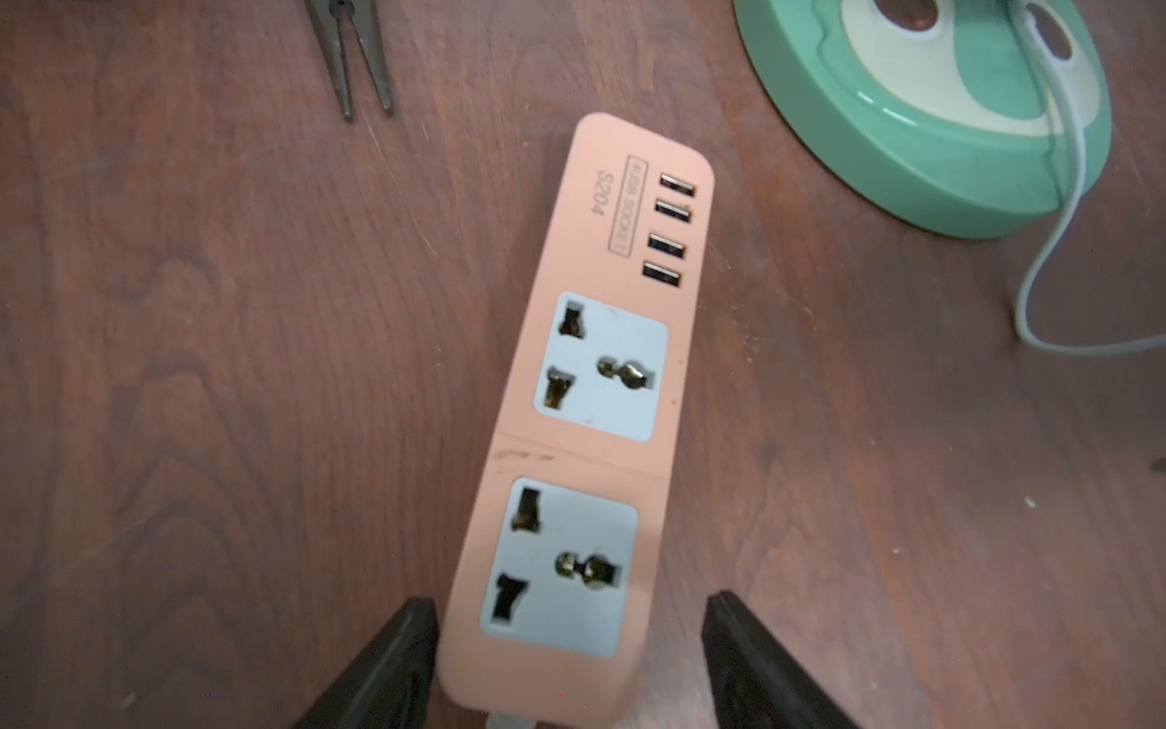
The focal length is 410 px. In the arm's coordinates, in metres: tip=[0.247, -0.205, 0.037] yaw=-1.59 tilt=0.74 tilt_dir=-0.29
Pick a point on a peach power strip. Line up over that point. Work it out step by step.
Peach power strip: at (544, 629)
Where the gripper would land: (576, 600)
Offset right in the picture: about -0.009 m
Offset up in the picture: about -0.003 m
Picture right, in the arm's axes = (cos(yaw), sin(yaw)) = (cos(-1.59), sin(-1.59)) = (-0.019, -1.000)
Picture up, in the arm's axes = (-sin(yaw), cos(yaw)) = (1.000, -0.019)
Move = offset right * picture right + offset up * picture up = -0.009 * (-0.019, -1.000) + (-0.003) * (1.000, -0.019) = (-0.003, 0.009) m
New position = tip + move = (0.247, -0.205) + (-0.003, 0.009) = (0.244, -0.196) m
Distance to move = sqrt((-0.003)^2 + 0.009^2) = 0.009 m
Lined up already (within 0.02 m)? 0.009 < 0.02, so yes
